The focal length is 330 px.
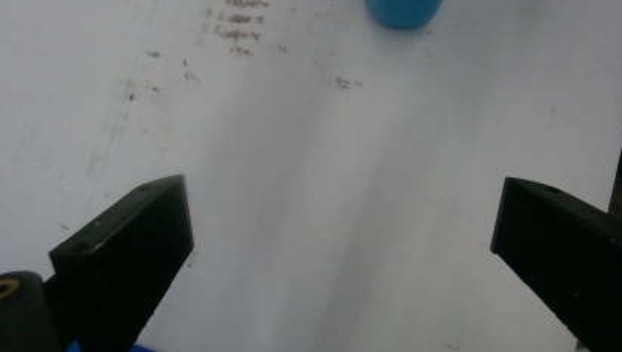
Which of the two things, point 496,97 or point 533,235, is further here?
point 496,97

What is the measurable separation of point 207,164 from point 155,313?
9.5 cm

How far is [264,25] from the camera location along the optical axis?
211 mm

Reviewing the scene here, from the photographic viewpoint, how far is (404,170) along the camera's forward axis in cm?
19.5

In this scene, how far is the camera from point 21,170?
0.21m

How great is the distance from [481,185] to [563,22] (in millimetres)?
111

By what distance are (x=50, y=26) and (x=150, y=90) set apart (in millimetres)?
89

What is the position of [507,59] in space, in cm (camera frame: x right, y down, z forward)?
(11.8, -7.0, 19.7)

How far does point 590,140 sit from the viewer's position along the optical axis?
18.9 cm

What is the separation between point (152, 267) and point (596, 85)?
246 millimetres

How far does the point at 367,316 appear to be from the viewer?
0.619 feet

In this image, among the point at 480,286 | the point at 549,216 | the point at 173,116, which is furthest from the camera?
the point at 173,116

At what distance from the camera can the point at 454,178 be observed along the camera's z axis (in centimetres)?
19.3

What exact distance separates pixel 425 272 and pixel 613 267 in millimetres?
133

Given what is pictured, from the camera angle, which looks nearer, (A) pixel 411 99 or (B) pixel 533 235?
(B) pixel 533 235

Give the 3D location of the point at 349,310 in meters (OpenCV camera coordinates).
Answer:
(0.022, 0.078, 0.190)

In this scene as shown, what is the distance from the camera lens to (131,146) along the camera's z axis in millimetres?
210

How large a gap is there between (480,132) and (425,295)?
0.10 meters

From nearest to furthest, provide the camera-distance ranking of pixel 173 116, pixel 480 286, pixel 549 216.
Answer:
pixel 549 216
pixel 480 286
pixel 173 116

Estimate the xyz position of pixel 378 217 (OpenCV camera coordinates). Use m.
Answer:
(0.040, 0.025, 0.194)

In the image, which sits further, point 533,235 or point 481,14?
point 481,14

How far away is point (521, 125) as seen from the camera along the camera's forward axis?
193 mm

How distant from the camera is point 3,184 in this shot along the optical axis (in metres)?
0.21
